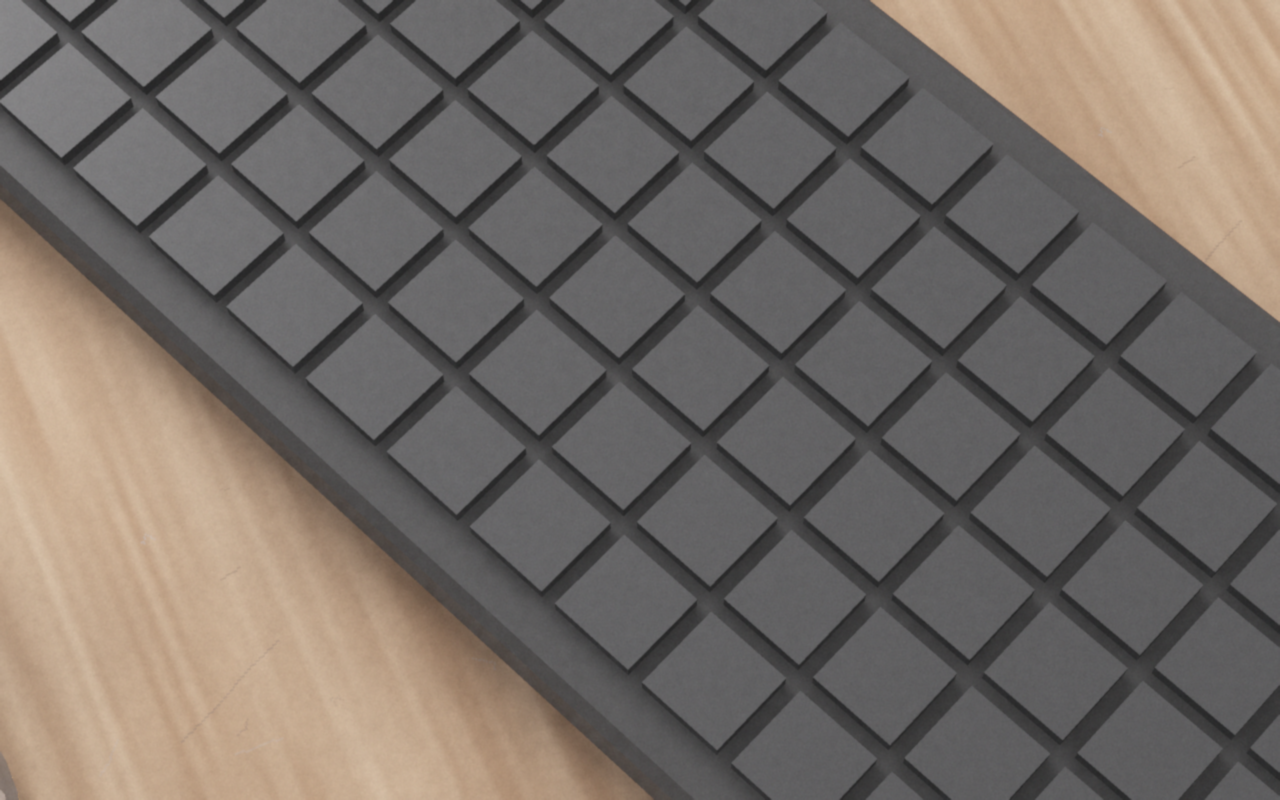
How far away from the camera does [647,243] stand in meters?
0.453

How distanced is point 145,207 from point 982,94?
0.145 m

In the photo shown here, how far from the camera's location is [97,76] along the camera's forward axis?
465 mm

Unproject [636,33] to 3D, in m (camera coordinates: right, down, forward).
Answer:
(-0.001, -0.064, 0.468)

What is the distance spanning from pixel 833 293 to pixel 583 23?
0.067 metres

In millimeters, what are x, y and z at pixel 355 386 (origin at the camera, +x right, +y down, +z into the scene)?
(-47, -2, 441)

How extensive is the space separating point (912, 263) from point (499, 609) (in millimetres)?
91

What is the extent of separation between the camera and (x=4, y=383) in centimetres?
46.0

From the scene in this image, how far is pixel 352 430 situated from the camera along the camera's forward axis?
0.442 metres

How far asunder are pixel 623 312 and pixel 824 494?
45 millimetres

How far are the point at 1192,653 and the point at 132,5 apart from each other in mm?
212

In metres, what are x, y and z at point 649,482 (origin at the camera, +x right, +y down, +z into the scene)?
(0.002, 0.013, 0.435)

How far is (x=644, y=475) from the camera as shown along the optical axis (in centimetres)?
43.5

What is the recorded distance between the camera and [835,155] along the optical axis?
0.462 metres

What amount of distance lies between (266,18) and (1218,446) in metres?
0.179

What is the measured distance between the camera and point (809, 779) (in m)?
0.415

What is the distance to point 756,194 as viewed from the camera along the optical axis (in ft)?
1.494

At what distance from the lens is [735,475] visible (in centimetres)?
43.8
